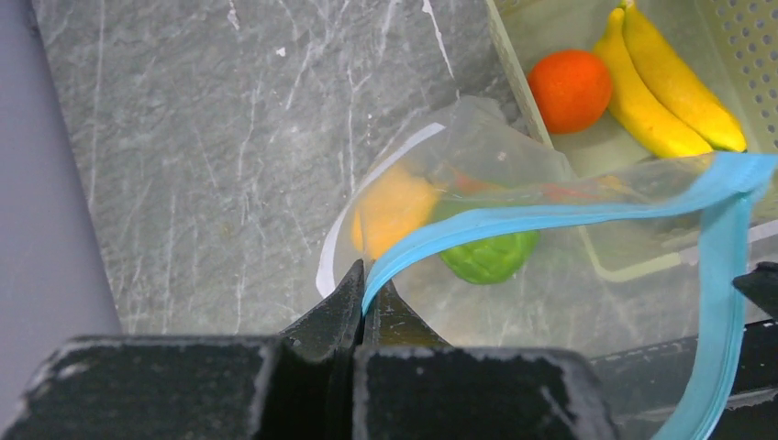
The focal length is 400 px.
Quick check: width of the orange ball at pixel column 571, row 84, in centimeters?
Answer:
7 centimeters
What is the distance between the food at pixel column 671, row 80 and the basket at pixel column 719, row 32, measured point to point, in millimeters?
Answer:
77 millimeters
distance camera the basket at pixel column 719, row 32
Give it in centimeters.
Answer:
38 centimeters
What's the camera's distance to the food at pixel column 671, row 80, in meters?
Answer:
0.36 meters
